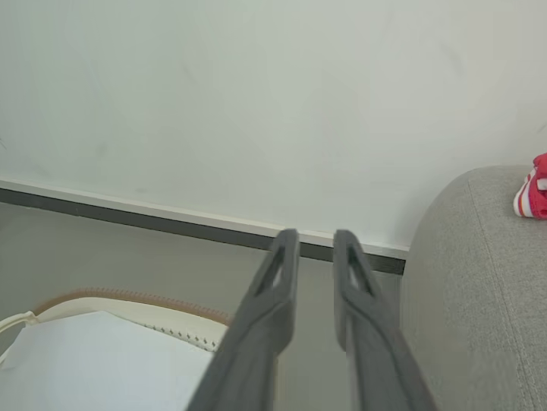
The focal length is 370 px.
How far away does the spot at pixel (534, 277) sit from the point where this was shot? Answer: About 10.9 inches
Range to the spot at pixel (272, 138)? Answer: About 26.8 inches
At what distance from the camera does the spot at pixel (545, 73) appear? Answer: About 19.4 inches
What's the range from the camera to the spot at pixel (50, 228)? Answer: About 35.3 inches
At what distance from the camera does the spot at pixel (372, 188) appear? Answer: About 26.5 inches
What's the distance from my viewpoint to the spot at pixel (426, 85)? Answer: About 21.8 inches
